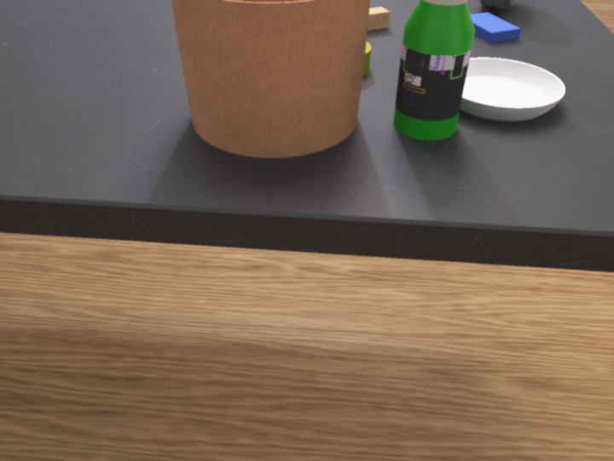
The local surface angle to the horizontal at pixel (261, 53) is 89°.
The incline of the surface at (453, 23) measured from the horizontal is 64°.
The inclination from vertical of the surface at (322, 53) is 2°.
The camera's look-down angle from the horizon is 38°.
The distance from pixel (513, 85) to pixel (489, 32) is 11.1 centimeters.
